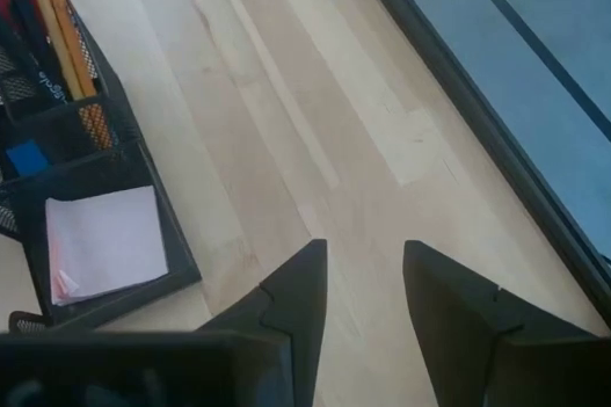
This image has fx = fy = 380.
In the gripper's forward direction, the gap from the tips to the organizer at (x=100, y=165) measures 15.9 centimetres.
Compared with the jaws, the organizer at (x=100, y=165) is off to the left.
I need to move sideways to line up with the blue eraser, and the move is 23.1 centimetres left.
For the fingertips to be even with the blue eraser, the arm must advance 16.9 centimetres.
